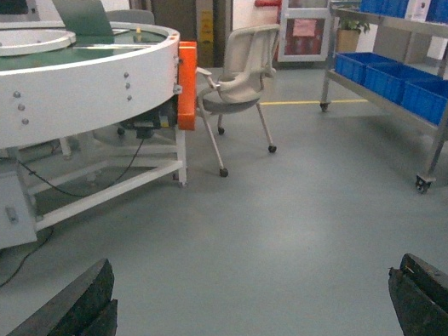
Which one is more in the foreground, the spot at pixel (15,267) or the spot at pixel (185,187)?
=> The spot at pixel (15,267)
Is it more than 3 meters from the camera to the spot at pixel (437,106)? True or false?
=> False
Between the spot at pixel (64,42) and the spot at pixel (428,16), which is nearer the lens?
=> The spot at pixel (64,42)
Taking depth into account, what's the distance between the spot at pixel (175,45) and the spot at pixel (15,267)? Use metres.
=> 1.23 meters
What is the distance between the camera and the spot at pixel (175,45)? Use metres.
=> 1.65 meters
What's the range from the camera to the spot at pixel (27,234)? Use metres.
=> 1.37 meters
